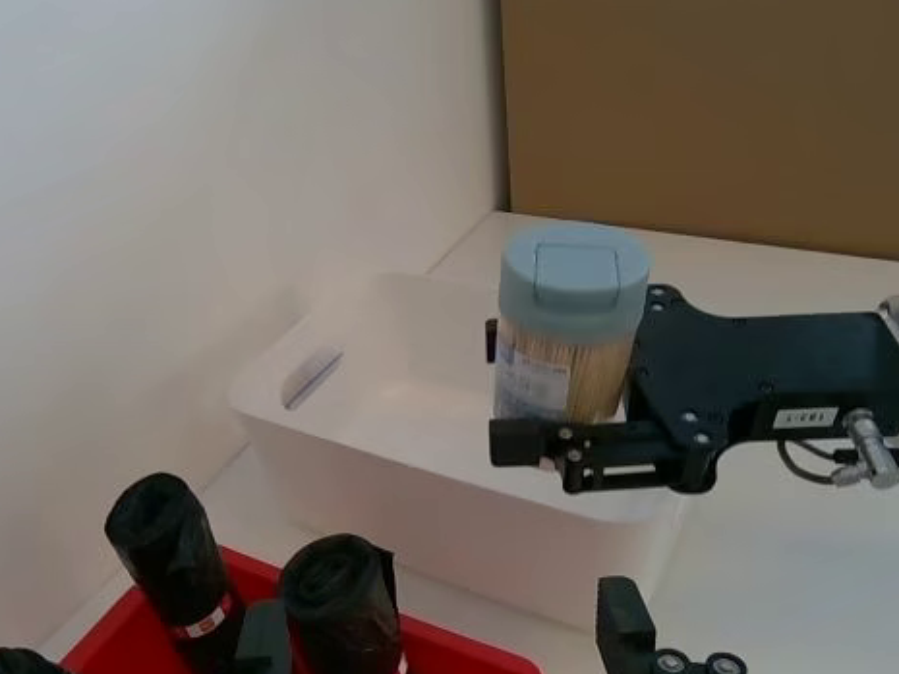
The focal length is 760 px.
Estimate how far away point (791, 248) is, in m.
0.84
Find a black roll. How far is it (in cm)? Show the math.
Pixel: (337, 586)
Edges: (309, 667), (400, 649)
Size in pixels = √((400 − 309)² + (667 − 649)²) = 93 px
Real size ≈ 4.2 cm
Distance from the camera = focal length × real size ÷ size in pixels = 760 × 4.2 ÷ 93 = 34.3 cm
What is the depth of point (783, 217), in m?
0.82
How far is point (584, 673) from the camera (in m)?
0.45
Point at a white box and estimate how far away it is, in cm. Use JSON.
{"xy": [362, 408], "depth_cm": 65.5}
